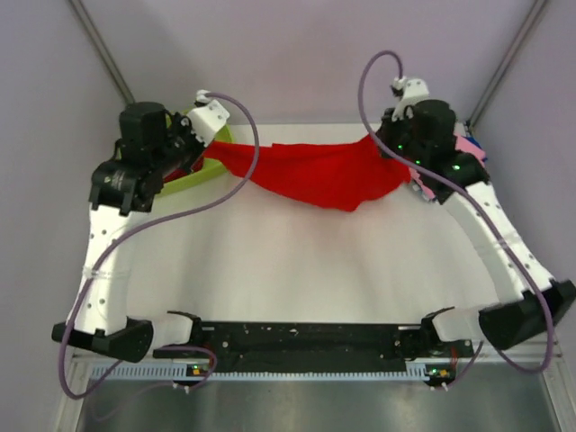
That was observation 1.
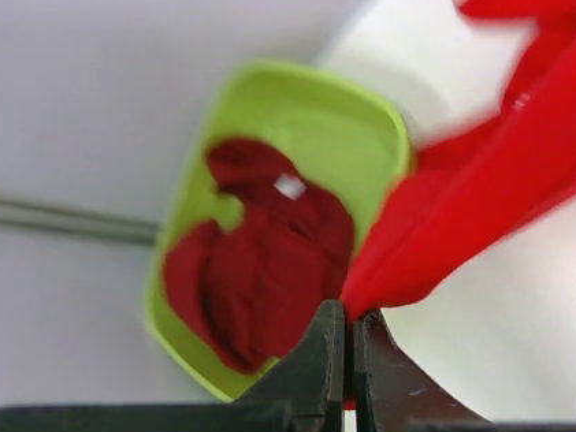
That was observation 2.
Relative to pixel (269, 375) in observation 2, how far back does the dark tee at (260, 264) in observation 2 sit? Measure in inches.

Around 19.5 inches.

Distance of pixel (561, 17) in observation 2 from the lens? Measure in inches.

Around 18.3 inches.

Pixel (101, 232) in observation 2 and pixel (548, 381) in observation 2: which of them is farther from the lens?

Pixel (101, 232) in observation 2.

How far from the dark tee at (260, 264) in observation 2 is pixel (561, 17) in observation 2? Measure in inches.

Around 15.0 inches.

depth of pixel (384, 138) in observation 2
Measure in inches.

Around 22.5 inches.

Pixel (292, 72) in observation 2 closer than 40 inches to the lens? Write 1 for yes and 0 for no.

1

